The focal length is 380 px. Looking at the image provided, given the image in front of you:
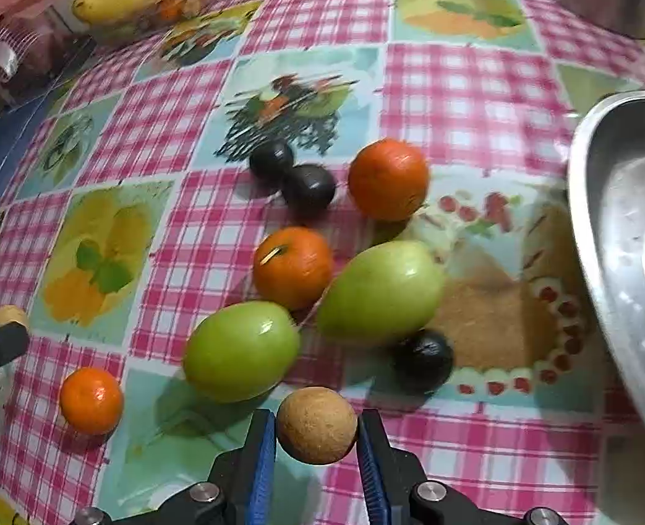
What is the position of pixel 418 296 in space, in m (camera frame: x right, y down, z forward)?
(0.035, 0.012, 0.136)

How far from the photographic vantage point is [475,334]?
15.4 centimetres

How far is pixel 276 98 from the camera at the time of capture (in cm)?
24.6

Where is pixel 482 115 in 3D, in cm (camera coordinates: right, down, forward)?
(9.5, -9.1, 20.3)

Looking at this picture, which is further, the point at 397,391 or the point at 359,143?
the point at 359,143

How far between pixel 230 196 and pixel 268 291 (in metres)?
0.084

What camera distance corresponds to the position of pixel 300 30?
0.279m

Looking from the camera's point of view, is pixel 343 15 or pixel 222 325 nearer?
pixel 222 325

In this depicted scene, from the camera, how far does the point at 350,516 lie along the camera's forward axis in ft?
0.419

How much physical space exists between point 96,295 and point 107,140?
155 mm

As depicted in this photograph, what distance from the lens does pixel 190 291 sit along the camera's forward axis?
0.195m

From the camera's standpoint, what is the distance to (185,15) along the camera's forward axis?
0.352 meters

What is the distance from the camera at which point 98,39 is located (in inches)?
14.45

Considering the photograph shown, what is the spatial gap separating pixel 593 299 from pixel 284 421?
4.76 inches

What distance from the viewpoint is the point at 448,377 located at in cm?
13.9

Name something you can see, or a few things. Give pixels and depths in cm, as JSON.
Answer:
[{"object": "desk", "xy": [437, 58], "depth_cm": 23.2}, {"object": "green fruits", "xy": [378, 293], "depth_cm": 13.7}]

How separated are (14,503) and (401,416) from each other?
0.264 metres

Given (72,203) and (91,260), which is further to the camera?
(72,203)
